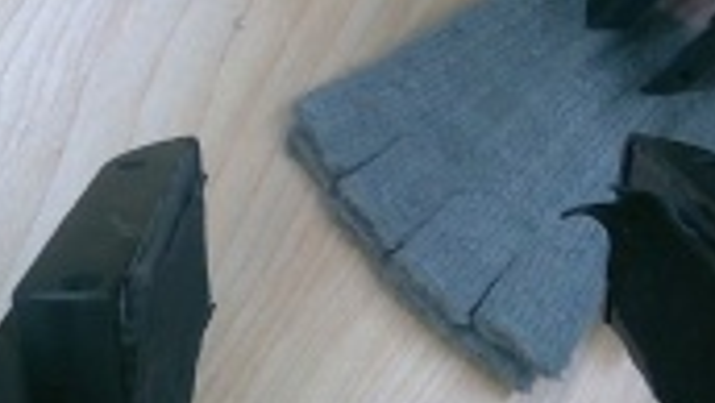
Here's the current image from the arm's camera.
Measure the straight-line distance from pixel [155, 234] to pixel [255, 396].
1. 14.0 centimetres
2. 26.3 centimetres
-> 1.
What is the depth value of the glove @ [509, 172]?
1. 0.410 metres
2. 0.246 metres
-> 2.
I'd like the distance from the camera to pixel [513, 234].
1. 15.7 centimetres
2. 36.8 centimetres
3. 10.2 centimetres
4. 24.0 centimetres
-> 4.
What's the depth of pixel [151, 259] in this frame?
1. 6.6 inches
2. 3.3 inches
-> 2.
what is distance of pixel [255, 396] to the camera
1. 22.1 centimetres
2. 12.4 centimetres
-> 1.
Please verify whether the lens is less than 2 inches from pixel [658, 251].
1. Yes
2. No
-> 2.
